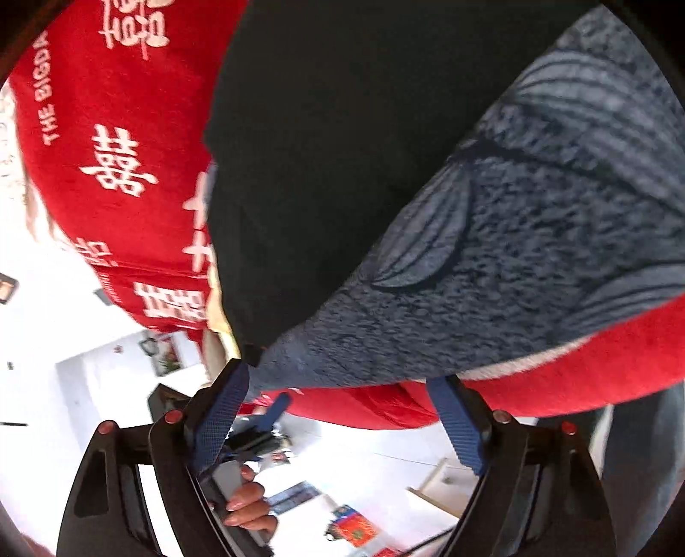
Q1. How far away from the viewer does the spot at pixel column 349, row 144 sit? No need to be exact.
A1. About 7 centimeters from the camera.

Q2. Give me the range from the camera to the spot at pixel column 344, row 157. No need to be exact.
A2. 8 centimeters or so.

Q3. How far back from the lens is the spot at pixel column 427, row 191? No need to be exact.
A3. 6 centimeters, roughly.

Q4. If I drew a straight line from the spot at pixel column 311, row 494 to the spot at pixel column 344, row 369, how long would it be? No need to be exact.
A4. My estimate is 381 centimeters.

